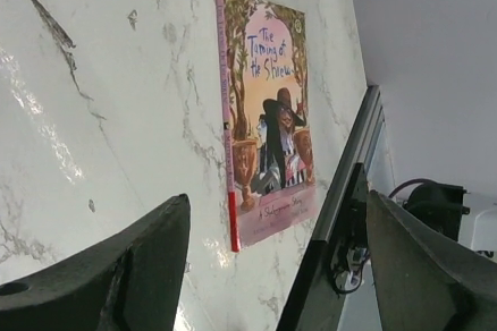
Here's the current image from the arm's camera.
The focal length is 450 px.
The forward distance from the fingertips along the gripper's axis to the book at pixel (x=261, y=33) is 23 cm.
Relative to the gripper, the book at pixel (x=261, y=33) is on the left.
